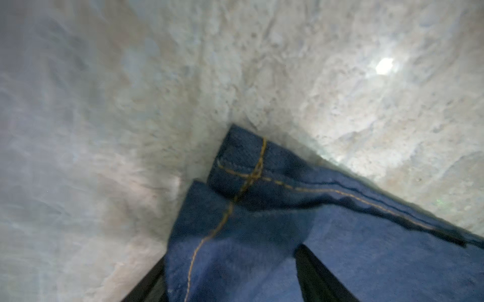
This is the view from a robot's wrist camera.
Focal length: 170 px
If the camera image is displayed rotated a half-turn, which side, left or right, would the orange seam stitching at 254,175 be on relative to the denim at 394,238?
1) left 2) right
2
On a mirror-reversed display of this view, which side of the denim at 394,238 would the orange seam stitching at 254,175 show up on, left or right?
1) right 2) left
1
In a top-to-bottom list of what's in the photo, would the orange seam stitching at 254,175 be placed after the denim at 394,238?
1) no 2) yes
1
